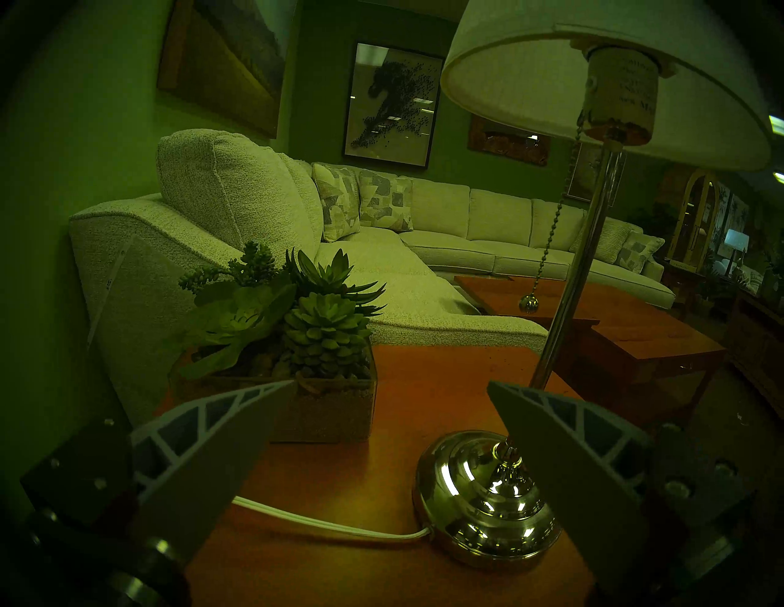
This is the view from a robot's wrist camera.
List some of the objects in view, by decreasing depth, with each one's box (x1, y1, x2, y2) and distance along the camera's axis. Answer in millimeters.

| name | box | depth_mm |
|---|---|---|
| black framed picture | [566, 142, 626, 207] | 2814 |
| landscape painting | [468, 115, 551, 166] | 2628 |
| patterned throw pillow | [569, 218, 631, 264] | 2538 |
| black framed picture | [344, 43, 444, 167] | 2408 |
| patterned throw pillow | [615, 232, 665, 274] | 2358 |
| patterned throw pillow | [359, 170, 413, 232] | 2139 |
| patterned throw pillow | [313, 163, 360, 242] | 1631 |
| wooden coffee table | [456, 277, 726, 426] | 1052 |
| landscape painting | [158, 0, 296, 138] | 826 |
| beige sectional sofa | [70, 130, 672, 424] | 491 |
| wooden coffee table | [186, 346, 594, 607] | 414 |
| potted succulent planter | [168, 243, 384, 442] | 284 |

